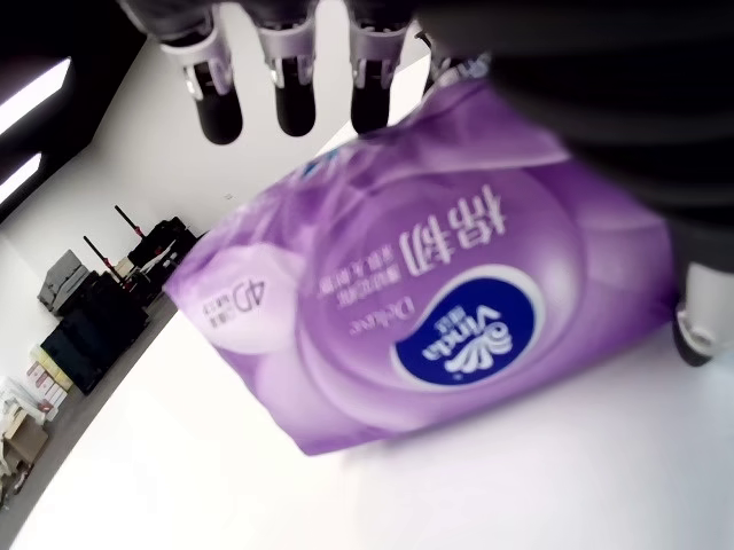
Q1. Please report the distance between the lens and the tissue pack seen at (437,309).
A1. 9 centimetres.

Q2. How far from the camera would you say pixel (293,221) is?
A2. 9 centimetres.

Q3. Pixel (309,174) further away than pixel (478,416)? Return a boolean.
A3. False

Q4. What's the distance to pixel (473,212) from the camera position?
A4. 8 centimetres.

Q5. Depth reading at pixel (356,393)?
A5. 11 centimetres.

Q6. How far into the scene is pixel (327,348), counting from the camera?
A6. 10 centimetres.

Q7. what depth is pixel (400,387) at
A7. 11 centimetres.

